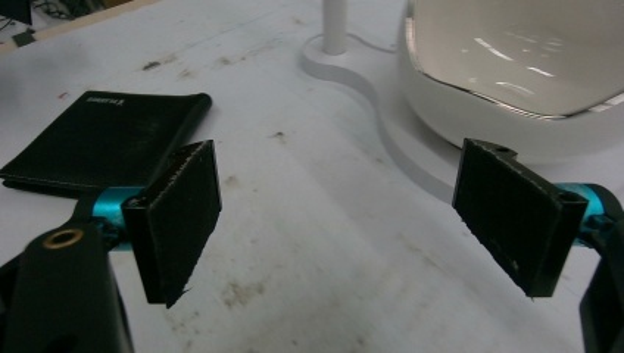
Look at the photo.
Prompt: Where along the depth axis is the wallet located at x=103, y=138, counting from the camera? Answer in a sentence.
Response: The distance from the camera to the wallet located at x=103, y=138 is 22.4 cm.

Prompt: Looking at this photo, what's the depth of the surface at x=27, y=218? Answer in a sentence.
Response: The z-distance from the camera to the surface at x=27, y=218 is 20.1 cm.

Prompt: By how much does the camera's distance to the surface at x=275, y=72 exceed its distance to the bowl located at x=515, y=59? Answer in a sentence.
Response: Measured from the camera, the surface at x=275, y=72 sits behind the bowl located at x=515, y=59 by 8.0 cm.

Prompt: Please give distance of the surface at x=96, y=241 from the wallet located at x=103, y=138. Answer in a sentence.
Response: The estimated distance from the wallet located at x=103, y=138 to the surface at x=96, y=241 is 19.4 cm.

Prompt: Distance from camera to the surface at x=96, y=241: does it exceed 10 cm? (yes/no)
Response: No.

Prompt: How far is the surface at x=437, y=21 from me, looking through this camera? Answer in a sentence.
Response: The estimated depth of the surface at x=437, y=21 from the camera is 19.0 cm.

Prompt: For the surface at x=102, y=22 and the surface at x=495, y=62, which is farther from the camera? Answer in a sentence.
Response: Seen from the camera, of the surface at x=102, y=22 and the surface at x=495, y=62 the further one is the surface at x=102, y=22.

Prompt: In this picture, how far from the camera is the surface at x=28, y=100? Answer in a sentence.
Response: By my estimate, the surface at x=28, y=100 is 28.4 cm from the camera.

